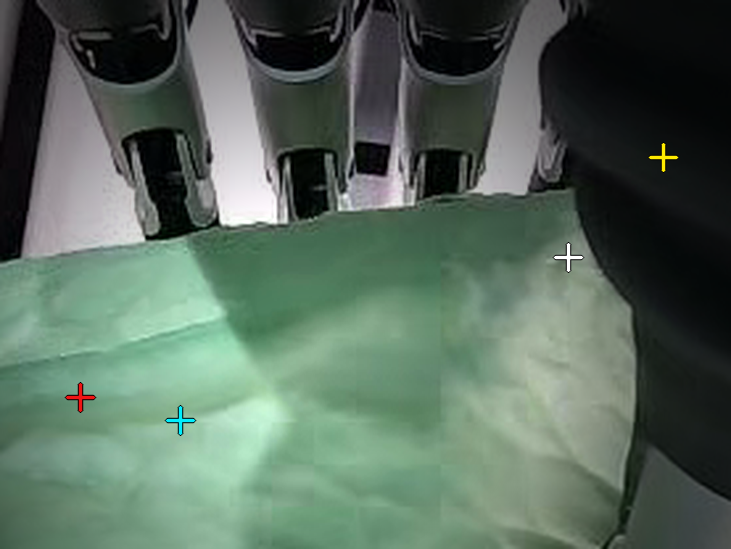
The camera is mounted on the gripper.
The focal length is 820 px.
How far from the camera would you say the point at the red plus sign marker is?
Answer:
4.6in
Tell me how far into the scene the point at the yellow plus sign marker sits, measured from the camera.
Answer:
2.3in
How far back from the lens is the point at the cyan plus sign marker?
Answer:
4.6in
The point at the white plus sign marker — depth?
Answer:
4.6in
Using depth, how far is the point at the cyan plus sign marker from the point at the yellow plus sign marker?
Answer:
3.2in
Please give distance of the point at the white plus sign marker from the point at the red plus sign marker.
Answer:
2.8in
